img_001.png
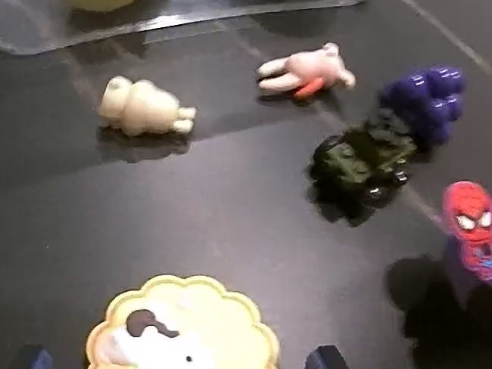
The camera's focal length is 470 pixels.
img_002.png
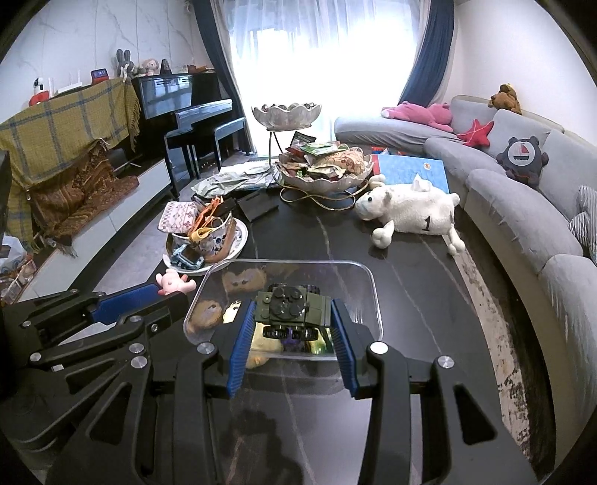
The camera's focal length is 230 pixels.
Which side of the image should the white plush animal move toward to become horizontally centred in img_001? right
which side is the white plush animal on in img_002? right
